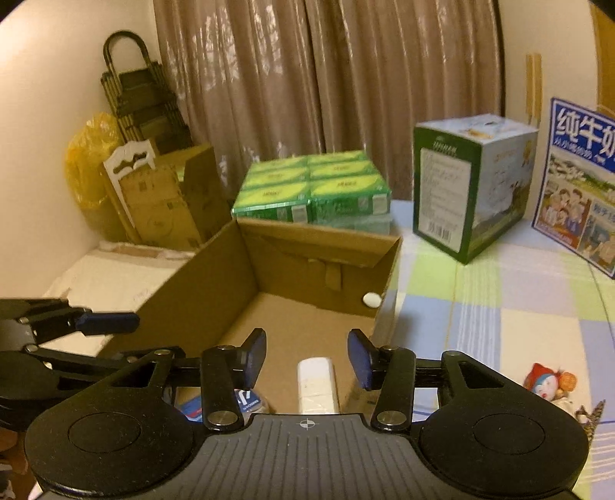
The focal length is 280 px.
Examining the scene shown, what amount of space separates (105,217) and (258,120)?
0.994 m

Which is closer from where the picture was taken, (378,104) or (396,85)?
(396,85)

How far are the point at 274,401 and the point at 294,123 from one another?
1.435 metres

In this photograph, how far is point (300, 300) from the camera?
40.3 cm

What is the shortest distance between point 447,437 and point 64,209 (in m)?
1.716

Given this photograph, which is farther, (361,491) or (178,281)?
(178,281)

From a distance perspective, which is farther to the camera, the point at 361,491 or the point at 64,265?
the point at 64,265

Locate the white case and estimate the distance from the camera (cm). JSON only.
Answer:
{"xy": [315, 388], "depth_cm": 28.4}

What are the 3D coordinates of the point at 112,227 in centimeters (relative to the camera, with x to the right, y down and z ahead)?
(-105.5, -20.9, 129.0)

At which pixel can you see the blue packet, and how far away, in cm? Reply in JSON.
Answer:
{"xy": [249, 402], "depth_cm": 25.9}

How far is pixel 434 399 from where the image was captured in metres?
0.262

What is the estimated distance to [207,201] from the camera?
1147 millimetres

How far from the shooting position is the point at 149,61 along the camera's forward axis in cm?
131.0

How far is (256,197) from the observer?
0.480m

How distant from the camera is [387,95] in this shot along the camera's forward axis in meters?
1.163

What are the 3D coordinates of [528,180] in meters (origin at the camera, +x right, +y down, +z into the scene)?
(0.443, -0.173, 0.432)

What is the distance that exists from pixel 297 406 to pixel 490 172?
0.396 meters

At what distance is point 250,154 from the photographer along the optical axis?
1.601 metres

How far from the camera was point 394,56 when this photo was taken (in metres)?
1.005
